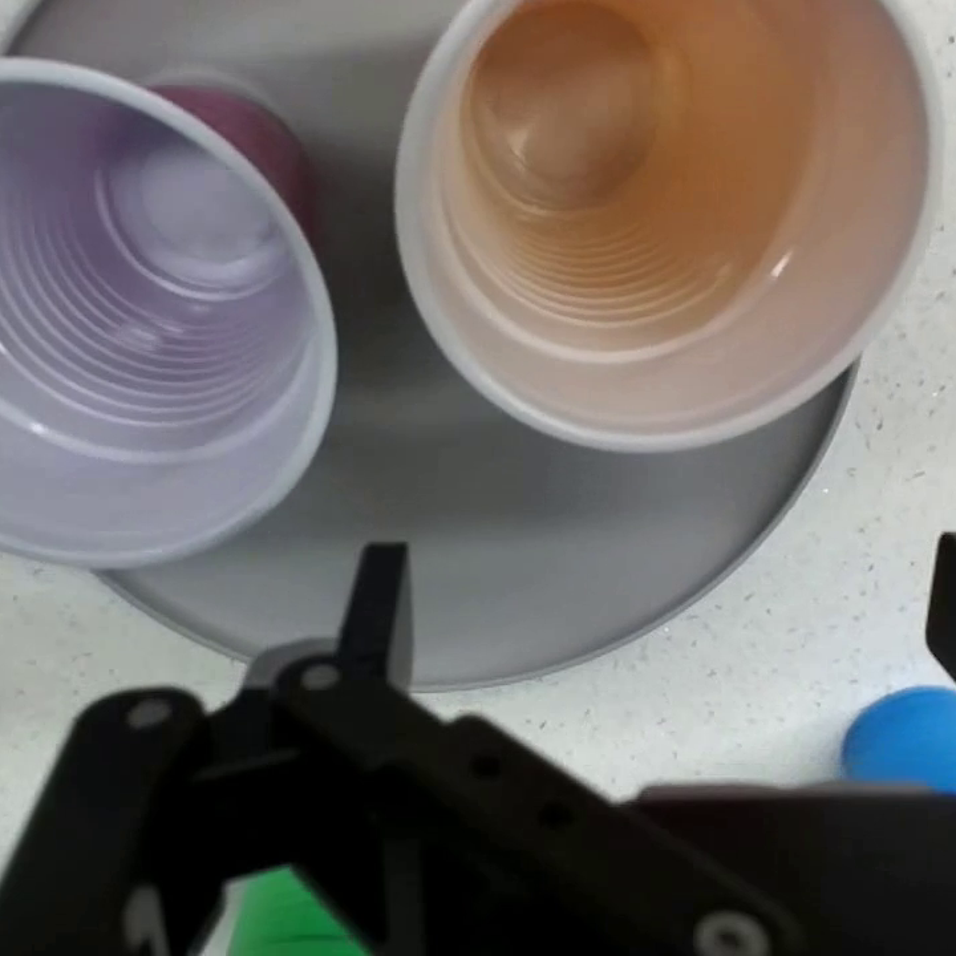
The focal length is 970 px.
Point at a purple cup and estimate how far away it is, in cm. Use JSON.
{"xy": [59, 303], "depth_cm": 23.8}
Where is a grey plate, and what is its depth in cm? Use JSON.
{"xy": [571, 539], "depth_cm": 33.6}
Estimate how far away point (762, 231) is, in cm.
21.1
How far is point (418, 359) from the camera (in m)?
0.302
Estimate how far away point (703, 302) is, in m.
0.215
